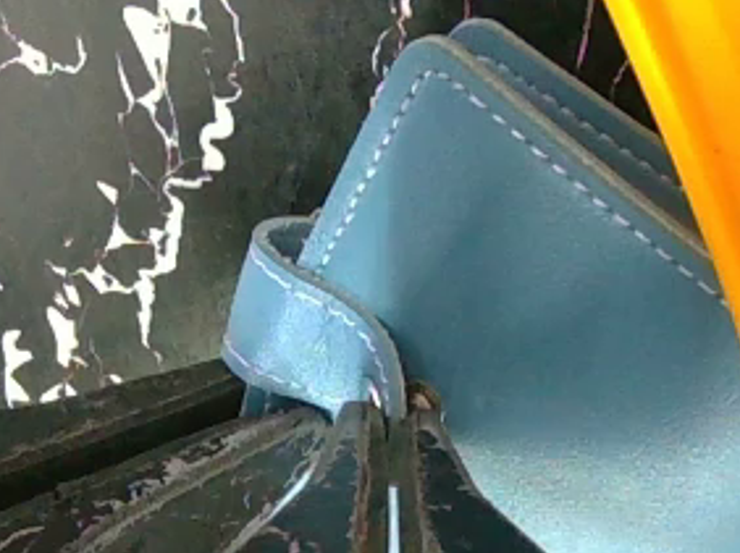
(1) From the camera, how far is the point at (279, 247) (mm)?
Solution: 152 millimetres
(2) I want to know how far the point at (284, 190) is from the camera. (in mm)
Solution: 165 millimetres
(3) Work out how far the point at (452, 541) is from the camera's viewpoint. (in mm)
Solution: 93 millimetres
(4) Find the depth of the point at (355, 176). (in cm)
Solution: 13.2 centimetres
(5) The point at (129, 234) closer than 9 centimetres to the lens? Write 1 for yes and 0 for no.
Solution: 0
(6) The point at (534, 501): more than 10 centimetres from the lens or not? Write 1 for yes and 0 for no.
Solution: 1
